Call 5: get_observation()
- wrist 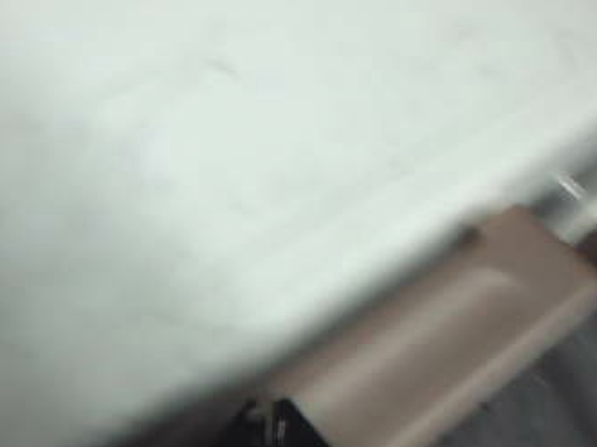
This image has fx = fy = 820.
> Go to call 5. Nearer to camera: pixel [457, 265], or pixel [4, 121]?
pixel [4, 121]
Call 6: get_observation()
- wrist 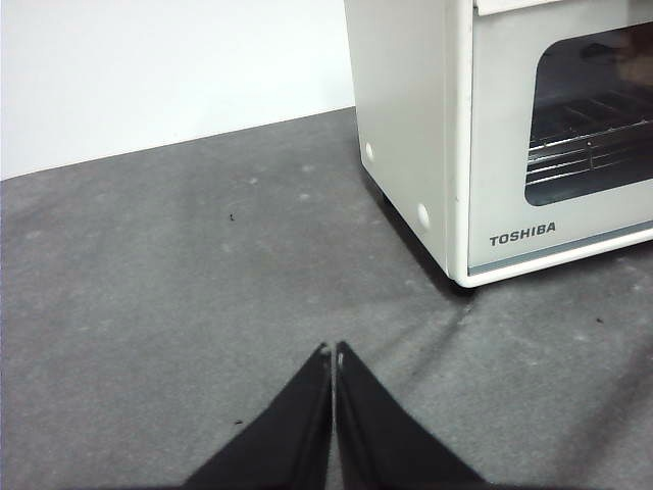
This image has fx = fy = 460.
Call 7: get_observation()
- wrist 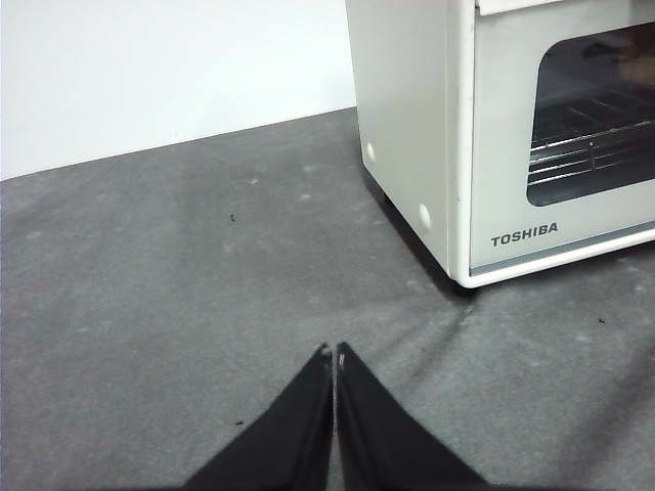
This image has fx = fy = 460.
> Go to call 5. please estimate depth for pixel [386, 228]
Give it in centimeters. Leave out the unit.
14.0
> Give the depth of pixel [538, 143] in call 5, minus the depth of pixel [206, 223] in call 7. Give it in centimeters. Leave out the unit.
-30.3
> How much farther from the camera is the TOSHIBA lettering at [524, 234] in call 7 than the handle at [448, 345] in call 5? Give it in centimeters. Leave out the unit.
12.8
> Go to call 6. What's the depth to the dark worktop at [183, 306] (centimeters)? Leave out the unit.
35.2
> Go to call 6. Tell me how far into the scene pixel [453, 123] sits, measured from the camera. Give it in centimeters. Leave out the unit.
22.8
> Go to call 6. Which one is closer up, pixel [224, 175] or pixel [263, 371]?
pixel [263, 371]
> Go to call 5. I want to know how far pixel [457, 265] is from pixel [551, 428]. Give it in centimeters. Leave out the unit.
23.3
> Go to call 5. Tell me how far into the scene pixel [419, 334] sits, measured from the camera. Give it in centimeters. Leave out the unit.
14.6
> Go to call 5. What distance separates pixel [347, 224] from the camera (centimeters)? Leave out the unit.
13.9
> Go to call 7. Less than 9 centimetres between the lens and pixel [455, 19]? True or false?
false
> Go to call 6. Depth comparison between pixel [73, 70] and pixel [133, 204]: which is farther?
pixel [73, 70]
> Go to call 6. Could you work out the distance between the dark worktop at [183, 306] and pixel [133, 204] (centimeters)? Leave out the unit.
22.7
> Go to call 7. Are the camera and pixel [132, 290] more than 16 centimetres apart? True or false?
true
